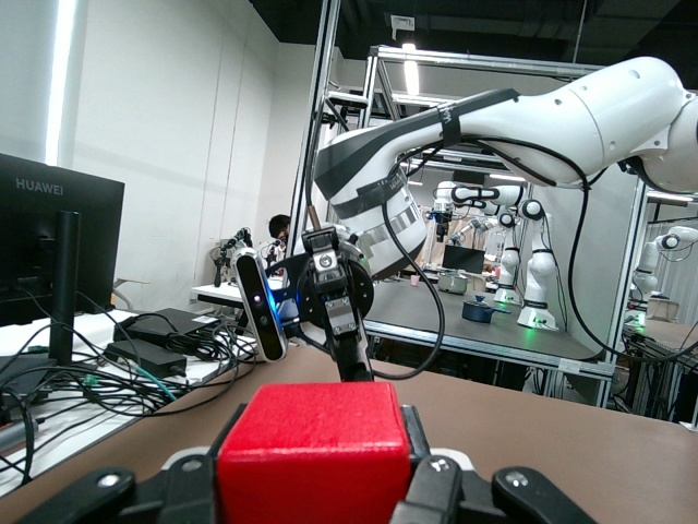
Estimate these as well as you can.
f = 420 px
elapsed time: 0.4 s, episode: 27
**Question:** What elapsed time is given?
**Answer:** 0.4 s

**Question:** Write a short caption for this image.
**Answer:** Robot arms at work in a lab

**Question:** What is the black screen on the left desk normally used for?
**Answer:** It is a monitor, used for displaying images and information from a computer.

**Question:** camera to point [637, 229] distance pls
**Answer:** ~1781 mm.

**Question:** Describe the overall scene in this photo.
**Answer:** This is an indoor robotics lab with several white robot arms mounted on tables and metal frames. In the foreground, black gripper fingers hold a red block above a brown table, with another robot arm reaching in from the right. On the left, a black monitor sits on a white desk covered in tangled cables, and a person is partly visible in the background.

